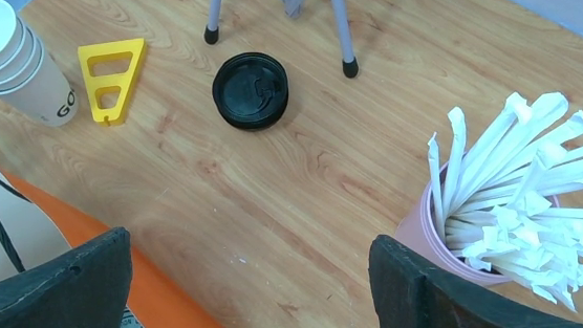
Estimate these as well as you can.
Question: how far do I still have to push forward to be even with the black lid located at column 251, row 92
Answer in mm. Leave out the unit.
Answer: 361

